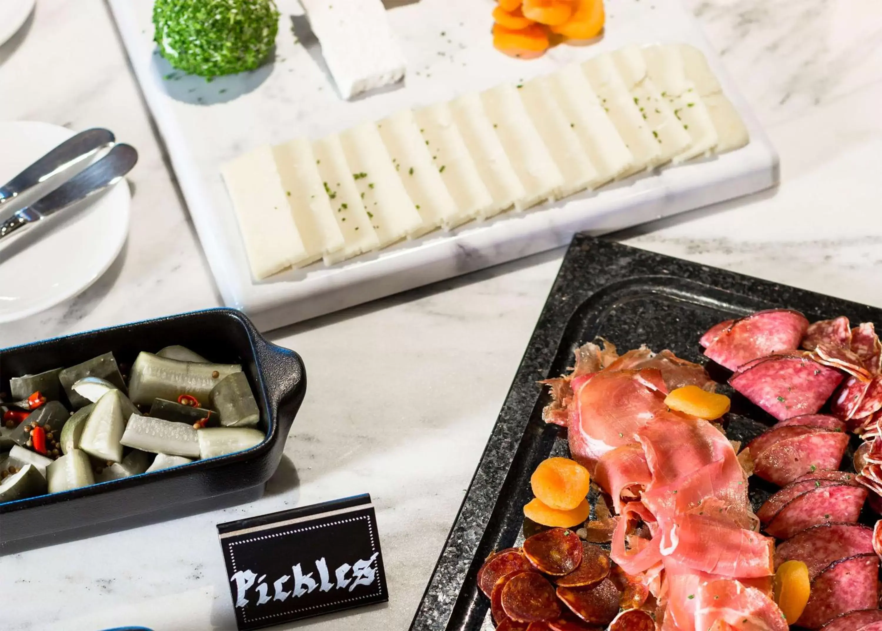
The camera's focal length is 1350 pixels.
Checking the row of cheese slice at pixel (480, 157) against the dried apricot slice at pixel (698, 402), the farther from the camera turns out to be the row of cheese slice.
